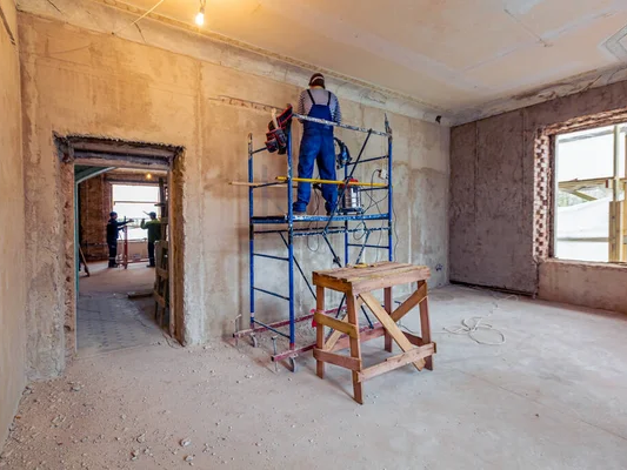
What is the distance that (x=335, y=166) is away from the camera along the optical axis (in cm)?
380

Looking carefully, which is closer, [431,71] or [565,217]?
[431,71]

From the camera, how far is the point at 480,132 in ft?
18.0

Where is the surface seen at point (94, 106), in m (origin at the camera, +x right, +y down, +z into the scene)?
(-1.77, -1.04, 2.77)

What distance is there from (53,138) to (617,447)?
13.5 feet

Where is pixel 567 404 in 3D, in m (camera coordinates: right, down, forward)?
(1.64, 1.10, 2.16)

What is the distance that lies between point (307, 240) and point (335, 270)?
1.39m

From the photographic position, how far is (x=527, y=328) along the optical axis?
364cm

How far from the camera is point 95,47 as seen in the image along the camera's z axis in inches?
109

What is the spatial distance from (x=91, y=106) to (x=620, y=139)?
757cm

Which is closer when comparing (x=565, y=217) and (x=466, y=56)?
(x=466, y=56)

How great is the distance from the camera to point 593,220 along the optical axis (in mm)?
6587

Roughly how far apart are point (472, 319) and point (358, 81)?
10.6ft

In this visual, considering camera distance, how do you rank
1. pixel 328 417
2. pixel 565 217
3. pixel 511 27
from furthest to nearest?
pixel 565 217
pixel 511 27
pixel 328 417

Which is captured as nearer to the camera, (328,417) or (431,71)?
(328,417)

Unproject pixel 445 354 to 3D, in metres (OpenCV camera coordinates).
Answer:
(1.17, 1.06, 2.99)

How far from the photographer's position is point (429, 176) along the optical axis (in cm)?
561

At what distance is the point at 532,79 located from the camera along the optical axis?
433cm

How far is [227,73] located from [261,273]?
82.1 inches

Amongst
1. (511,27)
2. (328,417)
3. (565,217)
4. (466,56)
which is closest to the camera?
(328,417)

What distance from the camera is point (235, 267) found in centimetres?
350

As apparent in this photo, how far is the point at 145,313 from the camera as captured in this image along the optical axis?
4.42m

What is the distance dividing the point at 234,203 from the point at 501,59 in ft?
11.1
